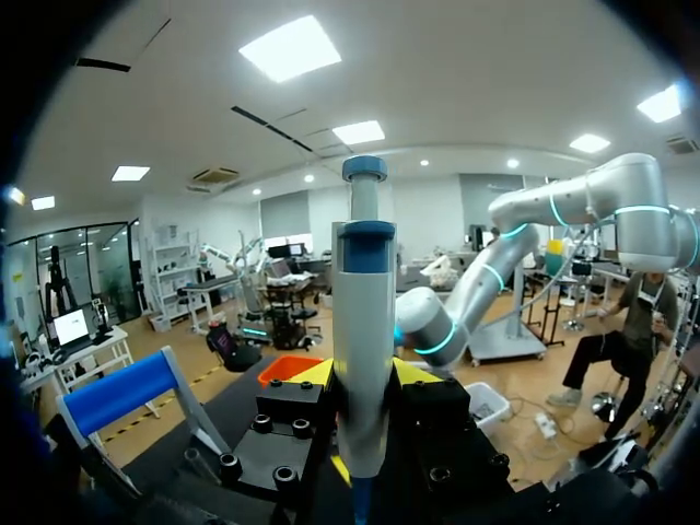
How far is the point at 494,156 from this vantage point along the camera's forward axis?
132.28 inches

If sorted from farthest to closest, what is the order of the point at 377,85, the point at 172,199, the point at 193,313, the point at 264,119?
the point at 172,199 → the point at 193,313 → the point at 264,119 → the point at 377,85

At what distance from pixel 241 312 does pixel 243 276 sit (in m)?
0.933

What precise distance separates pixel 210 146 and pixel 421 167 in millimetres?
3855

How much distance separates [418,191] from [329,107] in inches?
129.05

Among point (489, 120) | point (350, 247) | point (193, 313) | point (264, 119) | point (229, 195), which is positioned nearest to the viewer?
point (350, 247)

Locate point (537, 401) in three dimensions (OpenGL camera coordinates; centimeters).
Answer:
(128.3, -93.5, -113.0)

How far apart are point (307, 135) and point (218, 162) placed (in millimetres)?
1537

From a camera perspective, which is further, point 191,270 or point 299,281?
point 191,270

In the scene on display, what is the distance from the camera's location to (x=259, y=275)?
3.016 metres

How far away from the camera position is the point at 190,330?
2993 millimetres

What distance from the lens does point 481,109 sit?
1.956 metres

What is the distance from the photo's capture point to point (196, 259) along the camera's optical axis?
161.78 inches

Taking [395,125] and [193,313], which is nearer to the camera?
[395,125]

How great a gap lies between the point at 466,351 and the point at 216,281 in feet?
11.568

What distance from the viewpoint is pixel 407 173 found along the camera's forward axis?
4.680 m

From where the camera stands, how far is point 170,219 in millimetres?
3441

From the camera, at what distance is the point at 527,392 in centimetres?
127.3

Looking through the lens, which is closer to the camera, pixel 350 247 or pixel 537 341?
pixel 350 247

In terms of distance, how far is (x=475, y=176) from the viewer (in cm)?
455.8

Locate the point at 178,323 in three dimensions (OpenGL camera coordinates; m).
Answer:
(-3.385, -0.919, -3.264)

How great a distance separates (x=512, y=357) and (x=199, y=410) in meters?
2.375

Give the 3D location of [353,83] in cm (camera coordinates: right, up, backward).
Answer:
(-7.0, 175.6, -161.5)
